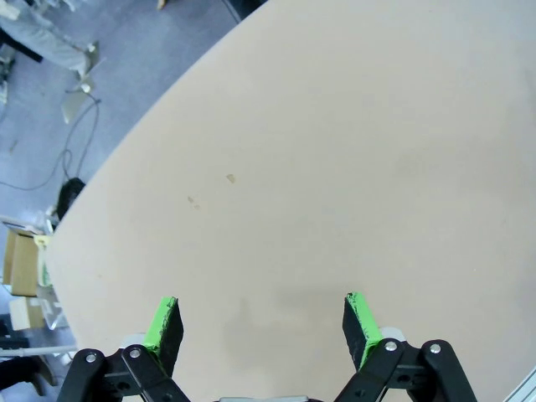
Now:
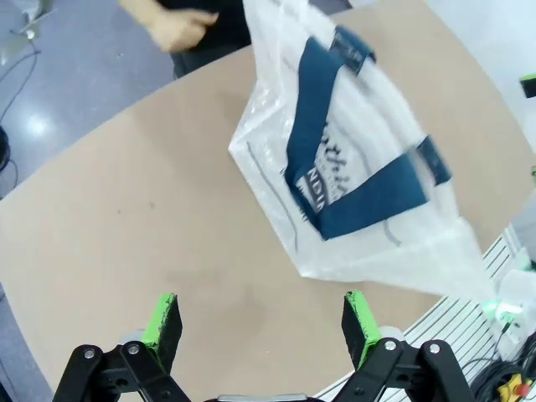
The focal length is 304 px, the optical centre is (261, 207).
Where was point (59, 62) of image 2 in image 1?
[122, 103]
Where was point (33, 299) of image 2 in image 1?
[101, 332]
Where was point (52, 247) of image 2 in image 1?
[115, 262]
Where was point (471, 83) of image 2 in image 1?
out of view
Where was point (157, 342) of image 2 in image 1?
on the gripper
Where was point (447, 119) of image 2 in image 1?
out of view
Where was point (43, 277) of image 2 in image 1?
[109, 302]
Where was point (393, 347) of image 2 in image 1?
on the gripper
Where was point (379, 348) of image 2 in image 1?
on the gripper
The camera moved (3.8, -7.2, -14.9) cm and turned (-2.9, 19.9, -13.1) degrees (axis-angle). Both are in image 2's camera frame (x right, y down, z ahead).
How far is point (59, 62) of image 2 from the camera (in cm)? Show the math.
Same point in image 1: (122, 103)
Lens distortion: too large to triangulate
Estimated depth ≈ 144.9 cm
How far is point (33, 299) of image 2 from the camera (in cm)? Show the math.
Same point in image 1: (101, 332)
Lens distortion: too large to triangulate
Estimated depth ≈ 40.9 cm
